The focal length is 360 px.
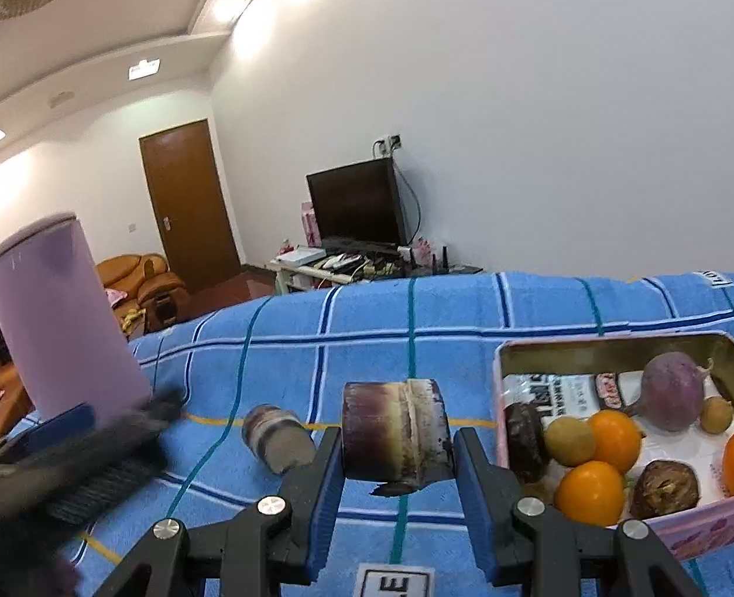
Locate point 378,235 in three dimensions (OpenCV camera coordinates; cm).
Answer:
(5.6, -33.0, 186.1)

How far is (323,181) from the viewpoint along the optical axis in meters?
2.07

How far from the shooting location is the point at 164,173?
359.9cm

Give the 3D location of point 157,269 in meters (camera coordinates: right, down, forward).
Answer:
(-2.141, -0.353, 3.243)

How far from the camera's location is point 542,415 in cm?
21.6

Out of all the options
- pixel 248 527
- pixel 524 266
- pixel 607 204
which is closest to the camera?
pixel 248 527

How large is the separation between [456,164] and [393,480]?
61.60 inches

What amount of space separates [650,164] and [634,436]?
1.13 metres

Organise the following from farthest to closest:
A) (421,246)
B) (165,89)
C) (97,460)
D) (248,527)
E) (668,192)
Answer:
(165,89), (421,246), (668,192), (97,460), (248,527)

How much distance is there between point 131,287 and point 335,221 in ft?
7.57

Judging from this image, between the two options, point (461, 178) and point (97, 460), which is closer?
point (97, 460)

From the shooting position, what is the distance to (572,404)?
0.22 metres

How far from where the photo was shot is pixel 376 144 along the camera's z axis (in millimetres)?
1776

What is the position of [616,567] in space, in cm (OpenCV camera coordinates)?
(5.2, 5.5, 4.6)

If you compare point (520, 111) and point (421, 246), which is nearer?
point (520, 111)

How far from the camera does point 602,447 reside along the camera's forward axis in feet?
0.48

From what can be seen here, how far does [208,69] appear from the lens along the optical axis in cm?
352.8

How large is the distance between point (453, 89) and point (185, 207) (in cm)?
356.1

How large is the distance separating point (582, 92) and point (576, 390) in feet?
3.90

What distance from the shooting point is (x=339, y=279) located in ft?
5.94

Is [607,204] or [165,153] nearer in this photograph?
[607,204]

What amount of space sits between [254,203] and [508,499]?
148.32 inches

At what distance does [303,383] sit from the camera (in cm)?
29.5
